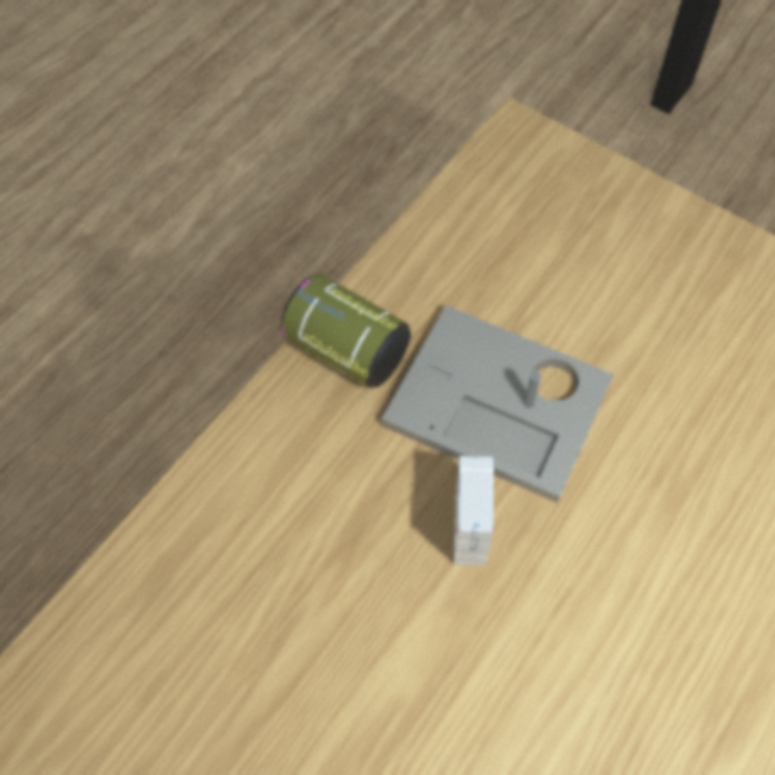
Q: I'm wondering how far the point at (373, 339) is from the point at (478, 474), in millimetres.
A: roughly 175 mm
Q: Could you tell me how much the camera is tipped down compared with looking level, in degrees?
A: roughly 61 degrees
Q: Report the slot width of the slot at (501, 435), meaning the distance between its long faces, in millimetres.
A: roughly 50 mm
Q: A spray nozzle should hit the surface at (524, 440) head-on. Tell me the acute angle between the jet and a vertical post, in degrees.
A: roughly 1 degree
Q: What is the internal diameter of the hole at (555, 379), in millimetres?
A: roughly 48 mm
